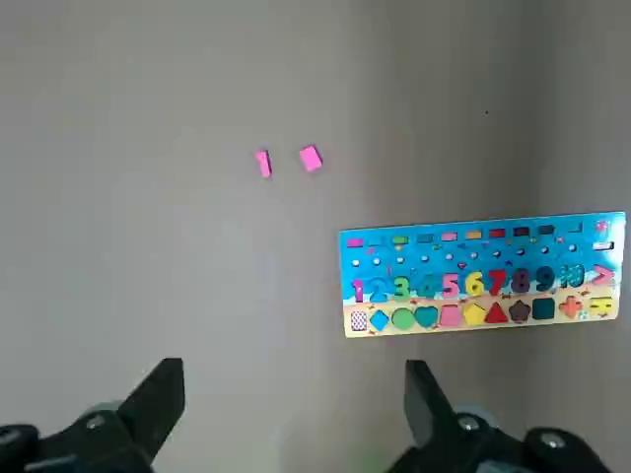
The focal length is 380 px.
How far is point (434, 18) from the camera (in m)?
0.536
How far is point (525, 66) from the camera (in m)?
0.547
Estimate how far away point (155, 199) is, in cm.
59.3
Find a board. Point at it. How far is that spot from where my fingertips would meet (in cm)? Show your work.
Where the fingertips would meet: at (297, 366), depth: about 15.6 cm
Board: at (483, 275), depth: about 60.6 cm
Forward = object depth - fingertip depth = 60.6 - 15.6 = 45.0 cm
Right of the fingertips: about 27.3 cm
Down from the fingertips: about 0.3 cm
Straight-line distance = sqrt(forward^2 + right^2 + down^2) = sqrt(45.0^2 + 27.3^2 + 0.3^2) = 52.6 cm
